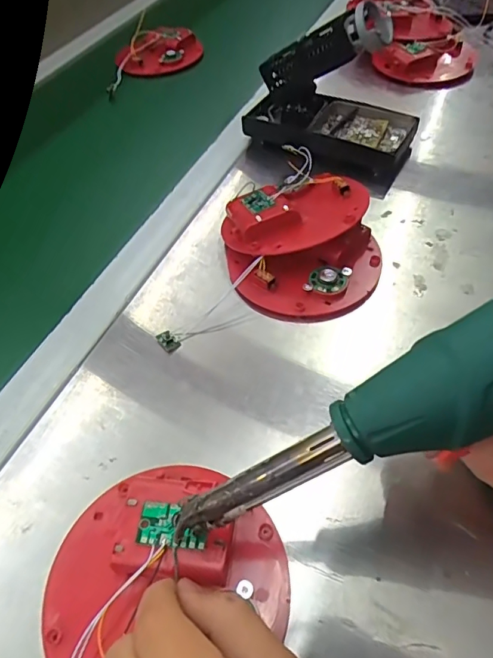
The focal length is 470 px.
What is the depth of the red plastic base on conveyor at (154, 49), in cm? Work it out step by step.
Edge pixels: (114, 62), (202, 45)
Real size ~ 12.7 cm
Size in the image = sqrt((202 - 114)**2 + (62 - 45)**2) = 90 px
Depth = focal length * real size / size in the image = 470 * 12.7 / 90 = 66.3 cm
